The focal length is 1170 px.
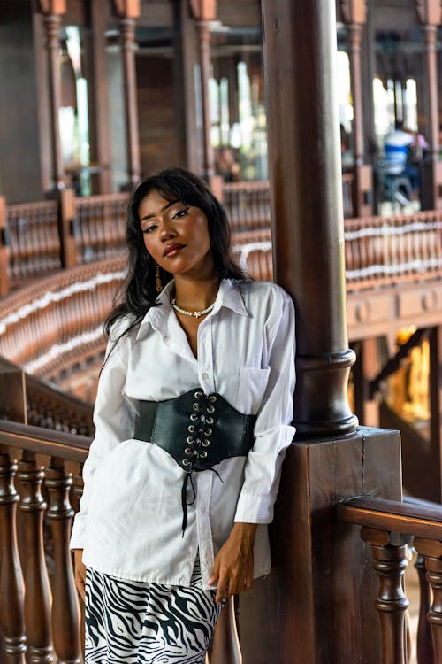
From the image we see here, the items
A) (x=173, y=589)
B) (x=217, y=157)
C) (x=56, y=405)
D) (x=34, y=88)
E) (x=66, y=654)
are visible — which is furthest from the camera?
(x=217, y=157)

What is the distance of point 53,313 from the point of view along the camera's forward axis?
10.6 meters

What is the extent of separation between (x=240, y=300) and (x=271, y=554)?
612 millimetres

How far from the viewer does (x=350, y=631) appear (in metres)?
2.78

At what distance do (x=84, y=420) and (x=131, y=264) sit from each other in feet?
12.2

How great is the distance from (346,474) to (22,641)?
148 cm

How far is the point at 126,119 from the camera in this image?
1454 cm

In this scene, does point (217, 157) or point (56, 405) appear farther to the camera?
point (217, 157)

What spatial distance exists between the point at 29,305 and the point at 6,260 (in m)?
1.55

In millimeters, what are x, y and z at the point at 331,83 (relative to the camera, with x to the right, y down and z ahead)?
(262, -591, 2797)

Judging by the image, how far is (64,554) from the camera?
3.40m

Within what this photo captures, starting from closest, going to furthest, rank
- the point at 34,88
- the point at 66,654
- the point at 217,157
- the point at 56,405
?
the point at 66,654, the point at 56,405, the point at 34,88, the point at 217,157

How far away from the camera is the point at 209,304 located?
276 centimetres

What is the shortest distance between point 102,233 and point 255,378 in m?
10.8

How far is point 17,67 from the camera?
15.0 meters

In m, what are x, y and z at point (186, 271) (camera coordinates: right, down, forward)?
(-0.08, -0.14, 2.72)

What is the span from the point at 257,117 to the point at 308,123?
1806cm

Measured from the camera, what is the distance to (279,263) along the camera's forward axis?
283cm

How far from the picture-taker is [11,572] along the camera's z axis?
3703mm

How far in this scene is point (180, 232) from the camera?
2695 mm

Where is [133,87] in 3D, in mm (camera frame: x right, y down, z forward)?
(-1083, -3009, 14438)

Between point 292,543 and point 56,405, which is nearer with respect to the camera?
point 292,543

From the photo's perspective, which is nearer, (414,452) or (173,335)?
(173,335)
